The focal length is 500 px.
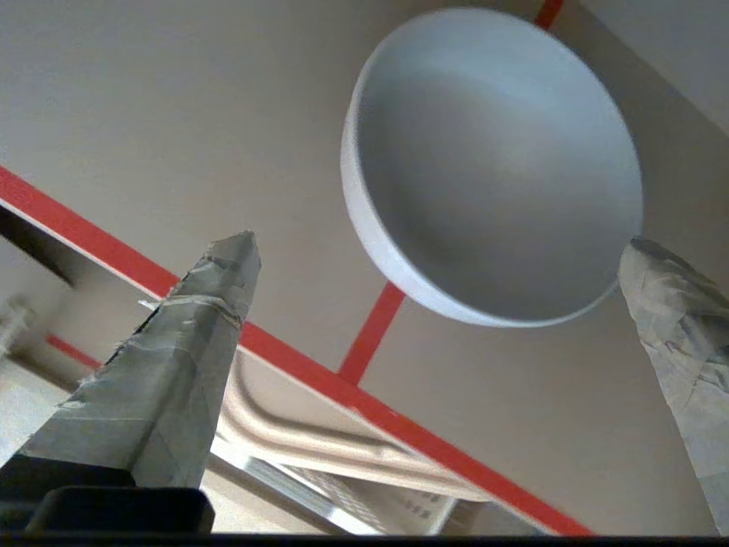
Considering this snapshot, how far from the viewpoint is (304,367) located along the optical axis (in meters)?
0.193

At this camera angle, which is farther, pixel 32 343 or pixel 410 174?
pixel 32 343

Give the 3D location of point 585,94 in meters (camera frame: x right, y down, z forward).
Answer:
(0.086, -0.070, 0.187)

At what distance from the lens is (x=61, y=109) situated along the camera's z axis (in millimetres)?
184

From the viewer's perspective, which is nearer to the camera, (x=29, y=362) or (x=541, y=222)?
(x=541, y=222)

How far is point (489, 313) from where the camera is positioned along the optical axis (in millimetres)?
154

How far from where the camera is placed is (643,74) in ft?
0.919

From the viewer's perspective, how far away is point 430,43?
17.8 centimetres

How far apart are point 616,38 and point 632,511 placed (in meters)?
0.258

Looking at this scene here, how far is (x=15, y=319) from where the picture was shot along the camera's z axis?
1.483ft

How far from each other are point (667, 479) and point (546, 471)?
71mm

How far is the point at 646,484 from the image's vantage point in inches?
8.93

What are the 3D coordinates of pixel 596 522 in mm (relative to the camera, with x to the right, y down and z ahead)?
(106, 114, 216)

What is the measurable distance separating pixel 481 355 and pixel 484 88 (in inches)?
4.45

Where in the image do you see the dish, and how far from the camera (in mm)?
(494, 162), 207 mm

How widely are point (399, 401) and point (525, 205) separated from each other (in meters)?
0.095

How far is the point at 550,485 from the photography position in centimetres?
21.4

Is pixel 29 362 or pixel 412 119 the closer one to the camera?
pixel 412 119
